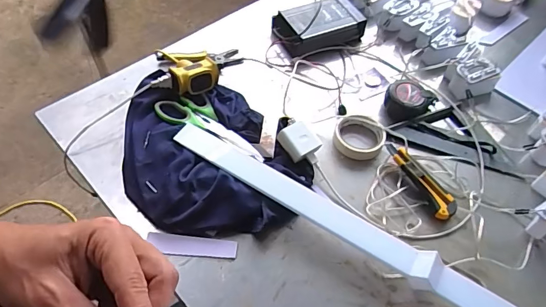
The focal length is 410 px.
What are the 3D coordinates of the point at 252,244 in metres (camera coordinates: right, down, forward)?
(-0.031, 0.139, 0.625)

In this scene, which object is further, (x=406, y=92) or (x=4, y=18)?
(x=4, y=18)

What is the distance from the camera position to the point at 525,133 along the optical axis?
2.598 ft

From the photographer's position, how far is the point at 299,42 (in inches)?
34.10

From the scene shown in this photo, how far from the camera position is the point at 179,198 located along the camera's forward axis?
0.63 meters

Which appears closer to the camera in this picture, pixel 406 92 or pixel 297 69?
pixel 406 92

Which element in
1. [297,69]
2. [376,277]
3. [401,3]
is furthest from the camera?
[401,3]

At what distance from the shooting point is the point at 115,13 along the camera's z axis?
7.547 ft

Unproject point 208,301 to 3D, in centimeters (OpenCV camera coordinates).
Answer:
(-9.2, 21.2, 58.6)

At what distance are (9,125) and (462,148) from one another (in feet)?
6.01

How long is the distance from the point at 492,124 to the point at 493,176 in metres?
0.13

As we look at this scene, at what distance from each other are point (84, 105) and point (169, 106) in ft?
0.57

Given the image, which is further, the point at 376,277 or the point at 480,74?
the point at 480,74

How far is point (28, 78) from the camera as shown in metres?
1.93

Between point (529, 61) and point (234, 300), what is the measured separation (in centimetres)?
82.9

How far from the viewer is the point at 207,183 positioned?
63.7cm

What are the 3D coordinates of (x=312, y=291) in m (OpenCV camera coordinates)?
(0.058, 0.201, 0.595)

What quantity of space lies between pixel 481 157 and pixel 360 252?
0.31 m

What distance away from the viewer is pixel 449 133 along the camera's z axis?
2.507 ft

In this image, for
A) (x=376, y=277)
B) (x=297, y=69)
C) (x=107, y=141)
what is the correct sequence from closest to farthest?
(x=376, y=277), (x=107, y=141), (x=297, y=69)

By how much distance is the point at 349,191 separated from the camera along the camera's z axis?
68.6 centimetres

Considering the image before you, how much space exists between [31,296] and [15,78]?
2070mm

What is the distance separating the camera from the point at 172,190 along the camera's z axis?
63.6 cm
